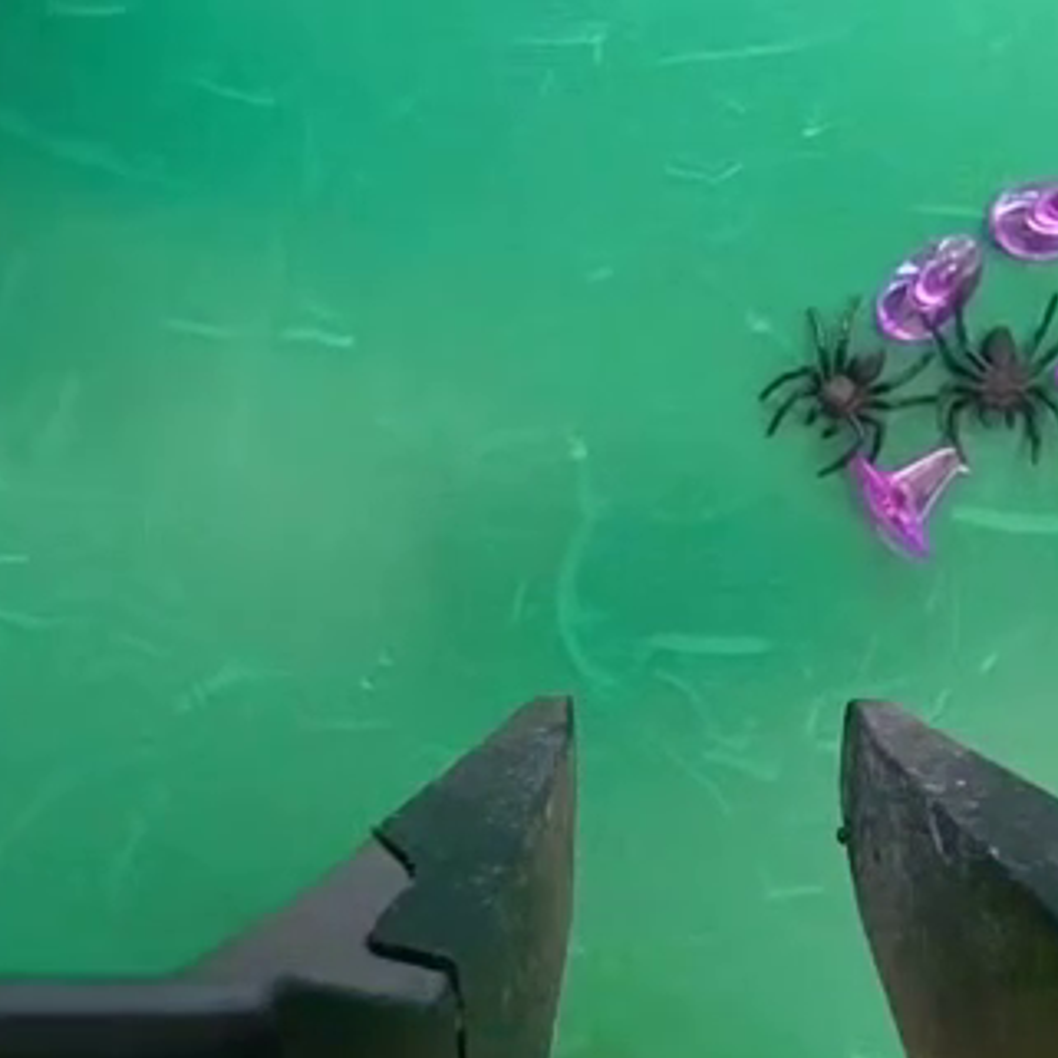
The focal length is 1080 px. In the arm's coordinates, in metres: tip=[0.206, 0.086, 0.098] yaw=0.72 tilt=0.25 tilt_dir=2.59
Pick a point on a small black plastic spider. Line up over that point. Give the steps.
Small black plastic spider: at (842, 390)
Going straight down, the gripper lands at: (725, 608)
Gap right in the picture ≈ 0.023 m
Gap up in the picture ≈ 0.044 m
Picture right, in the arm's axes = (cos(yaw), sin(yaw)) = (cos(0.72), sin(0.72)) = (0.752, 0.659)
Picture up, in the arm's axes = (-sin(yaw), cos(yaw)) = (-0.659, 0.752)
Move = gap right · picture right + gap up · picture up = 0.023 · (0.752, 0.659) + 0.044 · (-0.659, 0.752) = (-0.012, 0.048) m
New position = tip + move = (0.206, 0.086) + (-0.012, 0.048) = (0.194, 0.134) m
Distance to move = √((-0.012)² + 0.048²) = 0.049 m
Lined up to begin with (within 0.02 m)? 0.049 ≥ 0.02, so no
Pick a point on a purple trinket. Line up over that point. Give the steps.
Purple trinket: at (1053, 215)
Going straight down, the gripper lands at: (725, 608)
Gap right in the picture ≈ 0.063 m
Gap up in the picture ≈ 0.078 m
Picture right, in the arm's axes = (cos(yaw), sin(yaw)) = (cos(0.72), sin(0.72)) = (0.752, 0.659)
Picture up, in the arm's axes = (-sin(yaw), cos(yaw)) = (-0.659, 0.752)
Move = gap right · picture right + gap up · picture up = 0.063 · (0.752, 0.659) + 0.078 · (-0.659, 0.752) = (-0.004, 0.100) m
New position = tip + move = (0.206, 0.086) + (-0.004, 0.100) = (0.202, 0.186) m
Distance to move = √((-0.004)² + 0.100²) = 0.100 m
Lined up to begin with (within 0.02 m)? 0.100 ≥ 0.02, so no
